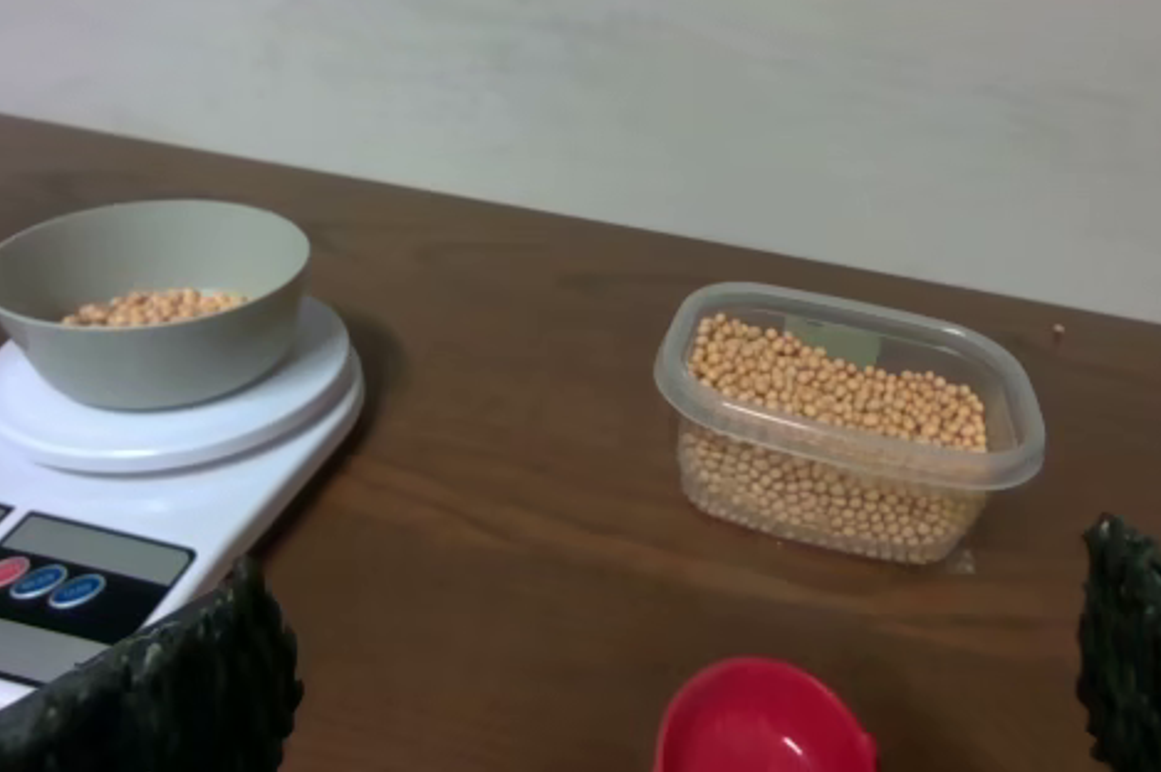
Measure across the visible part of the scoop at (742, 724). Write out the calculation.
Physical size ≈ 5.8 cm
Edge pixels: (662, 724), (857, 724)
Size in pixels = 857 - 662 = 195 px
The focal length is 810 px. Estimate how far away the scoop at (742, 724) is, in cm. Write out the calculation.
Distance from the camera = focal length × physical size / size in pixels = 810 × 5.8 / 195 = 24.1 cm
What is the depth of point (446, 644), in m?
0.286
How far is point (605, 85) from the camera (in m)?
0.581
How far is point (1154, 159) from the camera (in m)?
0.545
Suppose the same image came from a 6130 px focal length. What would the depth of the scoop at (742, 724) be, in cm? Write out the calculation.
Distance from the camera = focal length × physical size / size in pixels = 6130 × 5.8 / 195 = 182.3 cm
